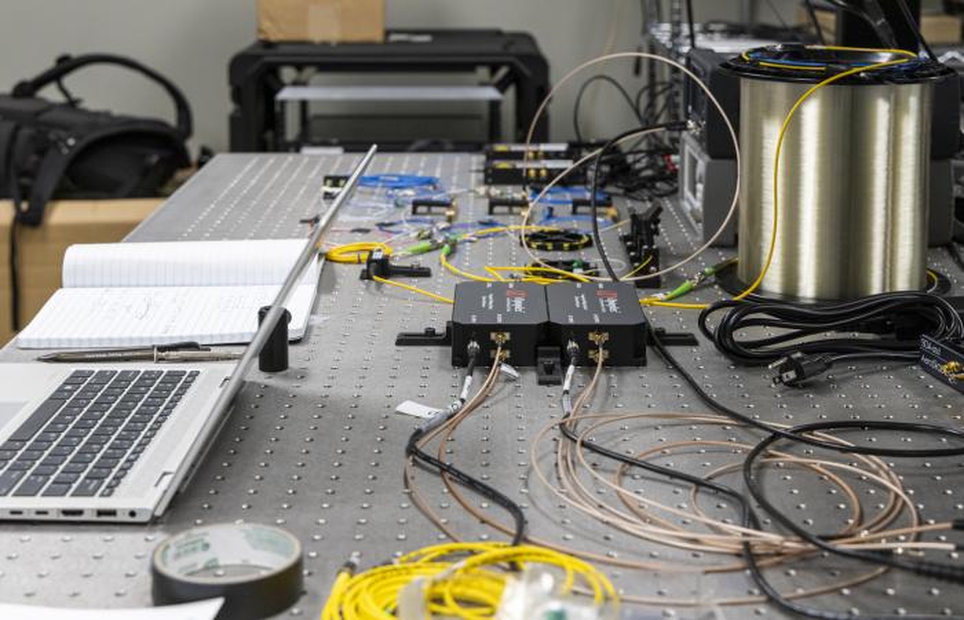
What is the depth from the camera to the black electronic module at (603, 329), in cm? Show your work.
Edge pixels: (548, 324), (647, 324)
True size parallel to the image plane ≈ 10.3 cm
Size in pixels = 647 − 548 = 99 px
Focal length ≈ 1210 px
Depth = focal length × true size ÷ size in pixels = 1210 × 10.3 ÷ 99 = 125.9 cm
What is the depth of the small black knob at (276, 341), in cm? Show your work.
Edge pixels: (270, 305), (270, 373)
True size parallel to the image plane ≈ 6.9 cm
Size in pixels = 373 − 305 = 68 px
Depth = focal length × true size ÷ size in pixels = 1210 × 6.9 ÷ 68 = 122.8 cm
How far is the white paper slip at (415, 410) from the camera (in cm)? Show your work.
Edge pixels: (397, 405), (436, 415)
True size parallel to the image plane ≈ 3.8 cm
Size in pixels = √((436 − 397)² + (415 − 405)²) = 40 px
Depth = focal length × true size ÷ size in pixels = 1210 × 3.8 ÷ 40 = 115.0 cm
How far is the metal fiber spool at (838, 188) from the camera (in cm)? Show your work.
Edge pixels: (838, 46), (838, 300)
True size parallel to the image plane ≈ 29.1 cm
Size in pixels = 300 − 46 = 254 px
Depth = focal length × true size ÷ size in pixels = 1210 × 29.1 ÷ 254 = 138.6 cm
